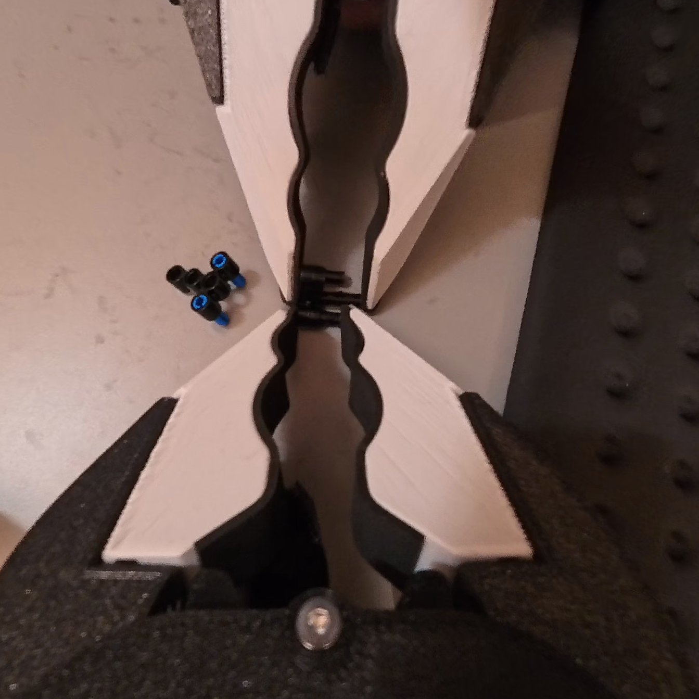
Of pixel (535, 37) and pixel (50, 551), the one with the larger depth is pixel (535, 37).
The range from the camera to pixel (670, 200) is 16 cm.
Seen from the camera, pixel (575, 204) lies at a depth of 16 cm.
